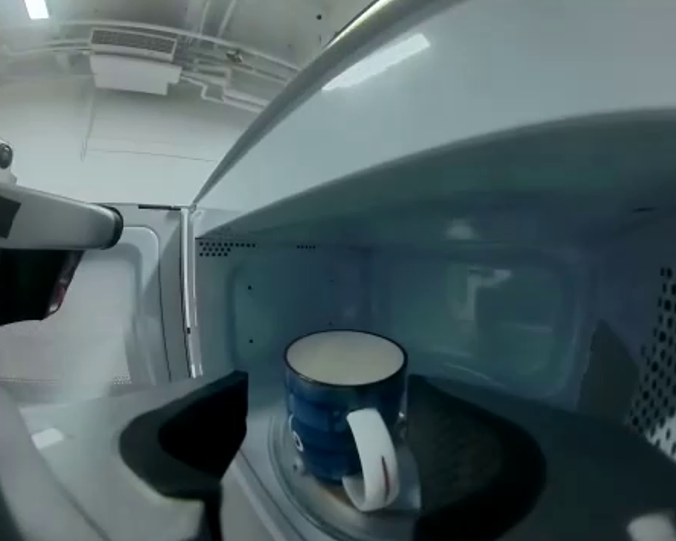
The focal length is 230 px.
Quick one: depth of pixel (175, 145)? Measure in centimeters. 229
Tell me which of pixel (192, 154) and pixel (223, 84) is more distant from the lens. pixel (192, 154)
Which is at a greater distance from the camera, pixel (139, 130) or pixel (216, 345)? pixel (139, 130)
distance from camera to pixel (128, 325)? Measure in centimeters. 18
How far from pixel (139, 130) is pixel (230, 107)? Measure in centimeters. 130
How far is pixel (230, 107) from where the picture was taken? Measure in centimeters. 266
